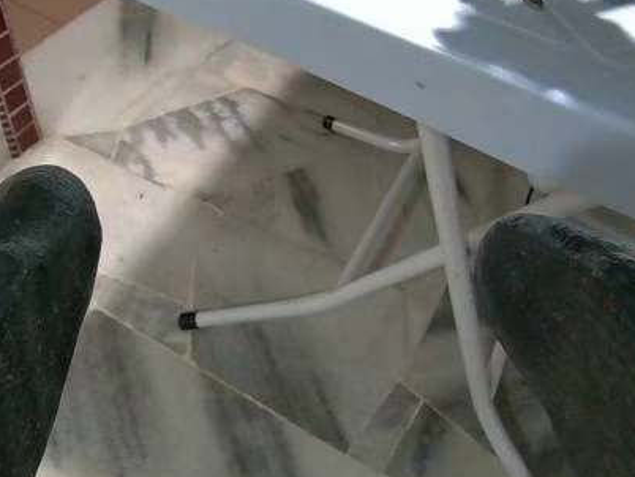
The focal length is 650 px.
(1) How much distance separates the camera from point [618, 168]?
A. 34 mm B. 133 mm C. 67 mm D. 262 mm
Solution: D
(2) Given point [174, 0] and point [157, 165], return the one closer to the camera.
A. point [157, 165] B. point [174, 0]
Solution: B
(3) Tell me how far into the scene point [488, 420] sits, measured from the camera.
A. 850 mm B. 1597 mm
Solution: A
